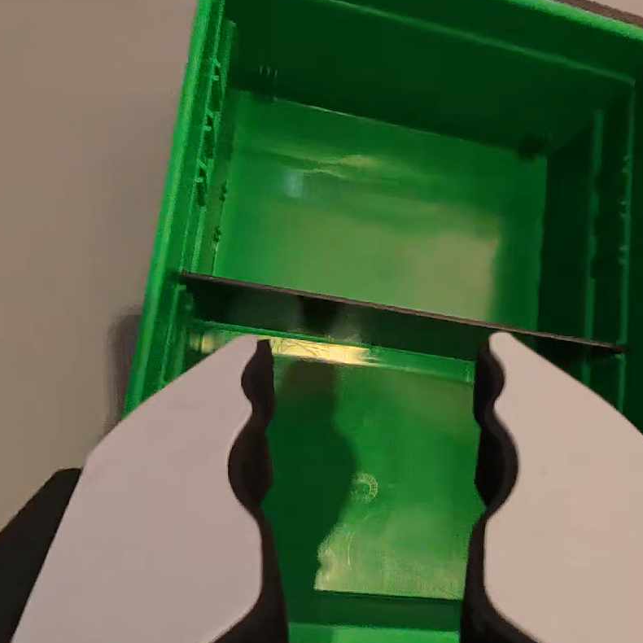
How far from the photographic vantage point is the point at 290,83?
1.201ft

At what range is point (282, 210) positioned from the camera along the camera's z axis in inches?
14.36

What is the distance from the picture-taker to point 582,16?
297 millimetres

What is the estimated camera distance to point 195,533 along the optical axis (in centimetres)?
8.2

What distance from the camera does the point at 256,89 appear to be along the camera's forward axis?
37.4cm

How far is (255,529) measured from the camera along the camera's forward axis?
0.269 ft

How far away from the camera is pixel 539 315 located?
37.0 centimetres

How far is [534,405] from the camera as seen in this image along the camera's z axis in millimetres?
102
